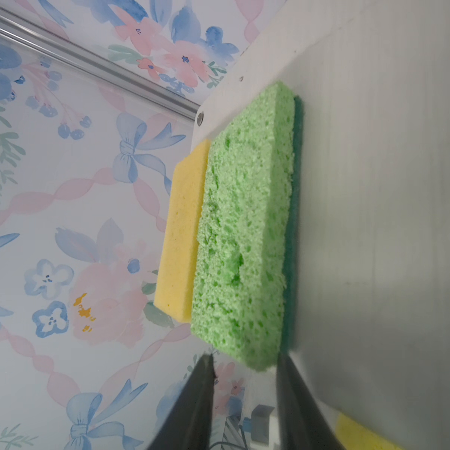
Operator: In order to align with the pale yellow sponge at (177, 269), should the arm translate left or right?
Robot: Left.
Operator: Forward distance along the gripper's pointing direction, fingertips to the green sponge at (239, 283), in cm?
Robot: Approx. 3.0 cm.
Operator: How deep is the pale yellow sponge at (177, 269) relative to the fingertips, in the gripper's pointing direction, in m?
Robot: Approx. 0.086 m.
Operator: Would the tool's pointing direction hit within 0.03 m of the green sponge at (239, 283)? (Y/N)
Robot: Y.
